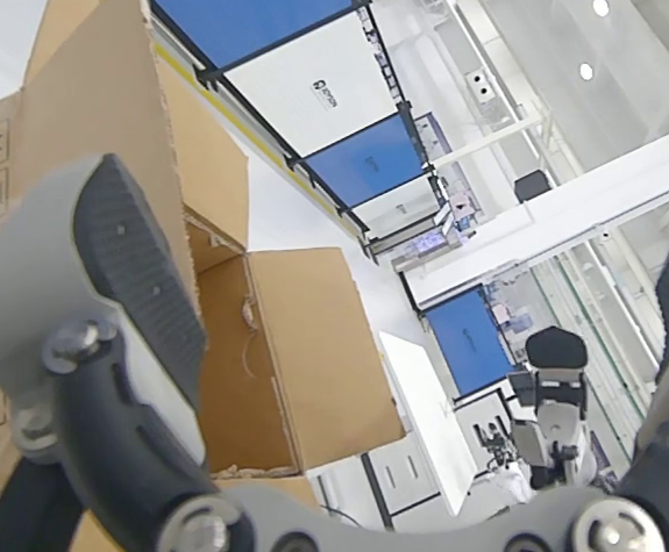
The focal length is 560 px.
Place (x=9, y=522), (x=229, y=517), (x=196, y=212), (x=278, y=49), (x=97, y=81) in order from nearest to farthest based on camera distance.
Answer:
(x=229, y=517) < (x=9, y=522) < (x=97, y=81) < (x=196, y=212) < (x=278, y=49)

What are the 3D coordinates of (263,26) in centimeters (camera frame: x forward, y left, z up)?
(322.7, 44.3, 150.2)

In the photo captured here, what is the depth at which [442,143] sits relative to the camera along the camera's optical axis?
6.288 meters

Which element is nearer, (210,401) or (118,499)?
(118,499)

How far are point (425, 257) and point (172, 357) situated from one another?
611.7 cm

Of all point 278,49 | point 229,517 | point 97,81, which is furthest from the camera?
point 278,49

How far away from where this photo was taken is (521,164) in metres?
6.388

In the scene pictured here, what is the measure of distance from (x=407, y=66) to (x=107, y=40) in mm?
6640

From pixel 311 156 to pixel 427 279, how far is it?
198.9 cm

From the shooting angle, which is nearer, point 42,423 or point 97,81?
point 42,423

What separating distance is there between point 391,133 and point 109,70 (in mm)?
4675

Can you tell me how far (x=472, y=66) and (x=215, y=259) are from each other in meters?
6.629

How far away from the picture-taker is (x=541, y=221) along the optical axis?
499.1 cm

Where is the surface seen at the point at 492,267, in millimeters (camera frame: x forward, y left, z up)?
(5347, -1538, 66)

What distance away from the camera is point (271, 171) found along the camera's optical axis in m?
4.279

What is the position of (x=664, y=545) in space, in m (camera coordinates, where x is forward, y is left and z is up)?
(0.062, -0.036, -0.030)

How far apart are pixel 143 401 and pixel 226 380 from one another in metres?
0.512

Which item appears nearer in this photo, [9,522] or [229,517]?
[229,517]

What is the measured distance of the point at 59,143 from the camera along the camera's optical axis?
0.298m

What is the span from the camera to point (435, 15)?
6.328 meters

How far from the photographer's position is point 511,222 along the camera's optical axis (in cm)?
517.9

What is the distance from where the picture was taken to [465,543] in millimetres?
65

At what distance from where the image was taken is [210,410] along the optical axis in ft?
1.904
